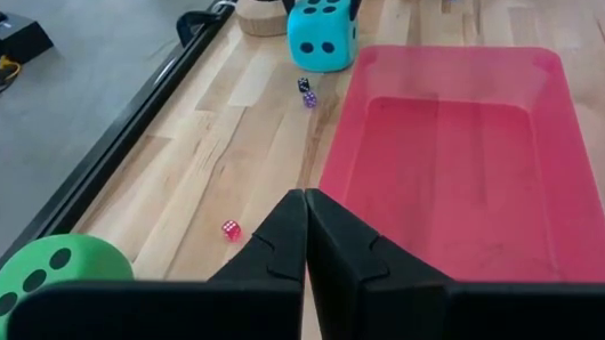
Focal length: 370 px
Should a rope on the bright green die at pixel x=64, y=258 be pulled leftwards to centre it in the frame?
No.

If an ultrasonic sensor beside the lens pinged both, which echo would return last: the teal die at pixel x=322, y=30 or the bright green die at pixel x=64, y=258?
The teal die.

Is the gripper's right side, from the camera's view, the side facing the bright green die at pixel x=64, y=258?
No.

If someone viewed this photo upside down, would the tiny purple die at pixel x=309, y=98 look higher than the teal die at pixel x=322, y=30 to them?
Yes.

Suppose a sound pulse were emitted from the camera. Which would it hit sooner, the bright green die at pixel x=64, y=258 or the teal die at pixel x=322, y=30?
The bright green die.

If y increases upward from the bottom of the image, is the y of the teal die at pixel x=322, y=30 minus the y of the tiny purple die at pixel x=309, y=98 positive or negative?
Positive.

